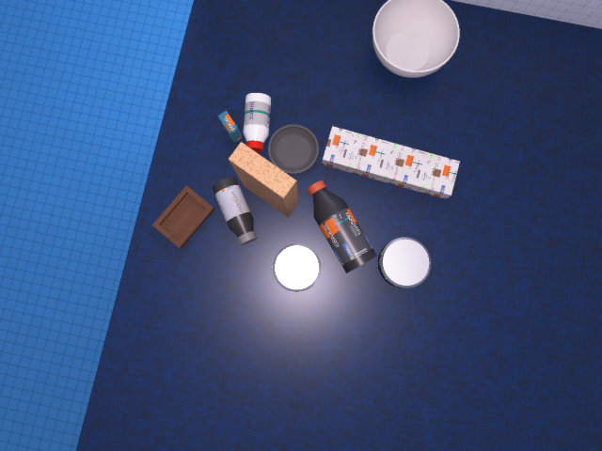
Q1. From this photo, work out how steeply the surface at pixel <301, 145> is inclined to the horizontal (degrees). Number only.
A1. 0

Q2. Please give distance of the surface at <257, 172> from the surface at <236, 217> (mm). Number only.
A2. 150

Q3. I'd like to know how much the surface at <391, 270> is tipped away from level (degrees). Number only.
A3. 0

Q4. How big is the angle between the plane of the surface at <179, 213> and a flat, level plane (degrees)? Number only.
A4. 1

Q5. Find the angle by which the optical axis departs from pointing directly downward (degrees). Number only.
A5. 8

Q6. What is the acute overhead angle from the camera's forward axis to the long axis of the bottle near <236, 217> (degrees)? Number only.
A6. 20

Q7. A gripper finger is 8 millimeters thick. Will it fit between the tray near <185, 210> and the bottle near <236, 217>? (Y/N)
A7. Y

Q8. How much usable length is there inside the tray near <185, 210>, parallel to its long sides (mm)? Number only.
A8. 74

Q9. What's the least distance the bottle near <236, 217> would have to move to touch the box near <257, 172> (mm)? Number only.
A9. 7

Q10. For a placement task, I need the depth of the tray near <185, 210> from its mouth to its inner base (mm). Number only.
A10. 8

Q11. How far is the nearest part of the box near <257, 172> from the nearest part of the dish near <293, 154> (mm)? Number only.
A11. 27

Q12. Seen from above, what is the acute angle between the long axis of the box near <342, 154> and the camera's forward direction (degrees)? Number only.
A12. 70

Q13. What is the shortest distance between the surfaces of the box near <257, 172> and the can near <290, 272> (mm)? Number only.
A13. 57

